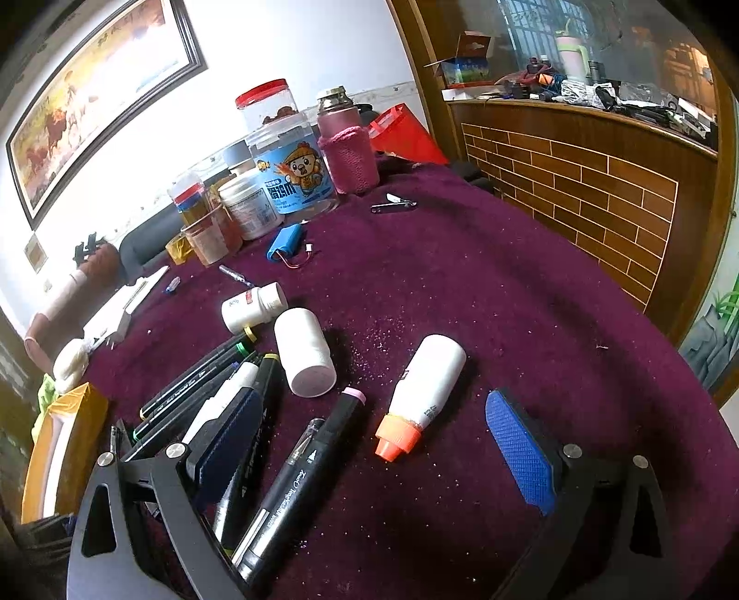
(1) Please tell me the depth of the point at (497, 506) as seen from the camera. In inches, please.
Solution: Roughly 3.9 inches.
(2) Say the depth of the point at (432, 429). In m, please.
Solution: Roughly 0.138 metres.
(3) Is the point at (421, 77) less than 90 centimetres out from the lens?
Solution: No.
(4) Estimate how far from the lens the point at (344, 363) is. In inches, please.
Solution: Roughly 7.5 inches.
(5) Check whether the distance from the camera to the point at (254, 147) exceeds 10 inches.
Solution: Yes.
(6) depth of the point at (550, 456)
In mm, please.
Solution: Roughly 62 millimetres.
